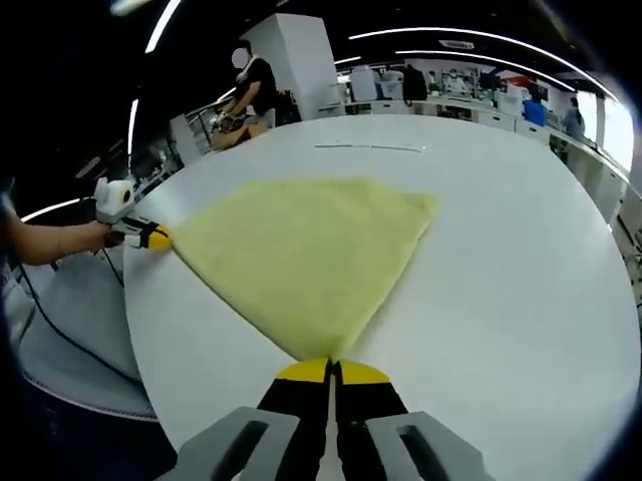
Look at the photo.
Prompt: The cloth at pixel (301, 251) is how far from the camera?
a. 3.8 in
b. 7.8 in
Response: b. 7.8 in

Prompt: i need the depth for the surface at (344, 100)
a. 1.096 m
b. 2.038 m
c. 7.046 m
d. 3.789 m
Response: b. 2.038 m

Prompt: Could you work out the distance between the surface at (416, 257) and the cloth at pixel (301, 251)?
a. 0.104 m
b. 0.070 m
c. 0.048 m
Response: a. 0.104 m

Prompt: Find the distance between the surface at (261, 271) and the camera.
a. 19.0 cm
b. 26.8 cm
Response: a. 19.0 cm

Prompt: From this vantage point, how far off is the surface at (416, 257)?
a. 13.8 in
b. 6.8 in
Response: b. 6.8 in

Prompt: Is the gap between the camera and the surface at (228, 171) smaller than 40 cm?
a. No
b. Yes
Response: a. No

